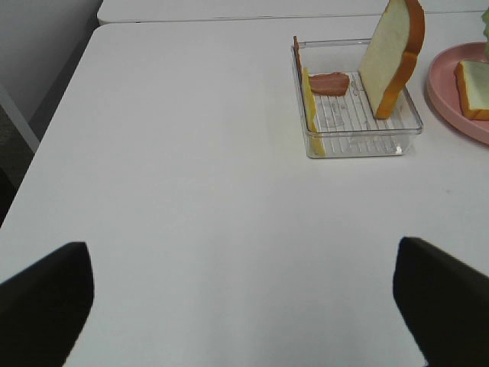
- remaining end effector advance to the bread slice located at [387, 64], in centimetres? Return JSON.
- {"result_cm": 38.7}
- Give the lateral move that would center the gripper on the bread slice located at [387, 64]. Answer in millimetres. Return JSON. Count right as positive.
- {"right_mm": 187}
